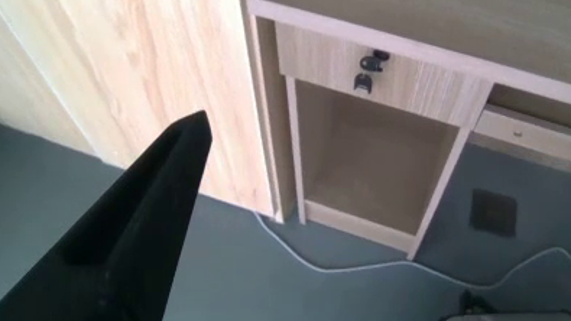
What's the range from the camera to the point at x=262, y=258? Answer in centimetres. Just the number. 128.7
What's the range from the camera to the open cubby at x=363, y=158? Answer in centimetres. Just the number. 123.6
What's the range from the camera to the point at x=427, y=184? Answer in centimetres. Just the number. 117.5
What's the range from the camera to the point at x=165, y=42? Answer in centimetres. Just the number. 78.5
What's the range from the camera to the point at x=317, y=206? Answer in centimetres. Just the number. 118.3
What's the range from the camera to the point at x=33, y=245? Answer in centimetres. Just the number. 139.0
